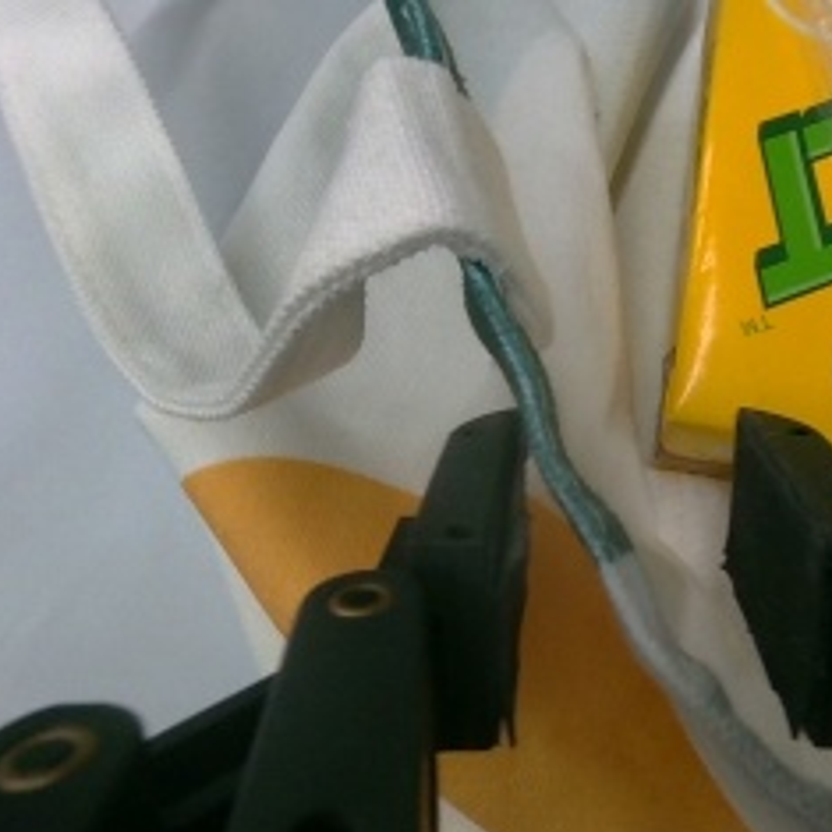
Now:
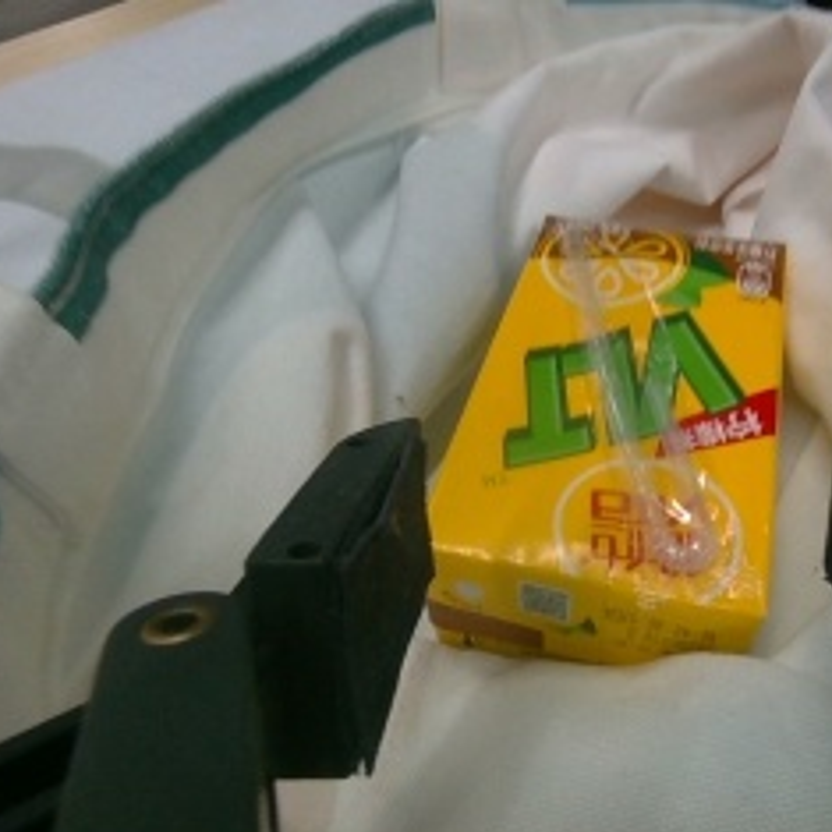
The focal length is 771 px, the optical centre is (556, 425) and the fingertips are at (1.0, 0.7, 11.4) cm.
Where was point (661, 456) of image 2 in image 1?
out of view
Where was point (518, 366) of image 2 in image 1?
[752, 151]
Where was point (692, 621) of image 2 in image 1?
out of view
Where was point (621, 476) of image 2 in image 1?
out of view
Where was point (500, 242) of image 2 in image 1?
out of view
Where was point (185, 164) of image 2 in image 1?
out of view
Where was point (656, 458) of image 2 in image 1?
out of view
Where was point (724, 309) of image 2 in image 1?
out of view
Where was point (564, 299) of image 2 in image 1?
[793, 31]
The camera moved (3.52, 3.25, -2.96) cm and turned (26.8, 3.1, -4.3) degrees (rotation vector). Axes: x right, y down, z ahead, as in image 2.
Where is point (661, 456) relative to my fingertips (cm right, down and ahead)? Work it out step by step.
Match in image 1: out of view, so can't triangulate
Depth ≈ 15.1 cm
Right of the camera = (x - centre x) × depth / focal length = (661 - 556) × 15.1 / 771 = 2.1 cm
Down from the camera = (y - centre y) × depth / focal length = (456 - 425) × 15.1 / 771 = 0.6 cm
Offset = (right, down, depth) - fingertips = (2.1, 0.6, 15.1) - (1.0, 0.7, 11.4) = (1.1, -0.1, 3.7) cm
Would the fingertips close on that exact spot? no
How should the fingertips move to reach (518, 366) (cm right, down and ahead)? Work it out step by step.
Match in image 1: (752, 151)
Lens distortion: small
Corrected for the turn = (752, 151) rotated by (-26.8, -3.1, 4.3) degrees = (705, 537)
Shift in x = 705 - 518 = 187 px
Pixels from centre = 705 - 556 = 149 px
Depth = (focal length × move right - pixels from centre × move ahead) / shift = (771 × 3.52 - 149 × (-2.96)) / 187 = (2713.92 - (-441.04)) / 187 = 3154.96 / 187 = 16.9 cm
Right of the camera = (x - centre x) × depth / focal length = (518 - 556) × 16.9 / 771 = -0.8 cm
Down from the camera = (y - centre y) × depth / focal length = (366 - 425) × 16.9 / 771 = -1.3 cm
Offset = (right, down, depth) - fingertips = (-0.8, -1.3, 16.9) - (1.0, 0.7, 11.4) = (-1.8, -2.0, 5.5) cm
Would the fingertips close on that exact spot? no
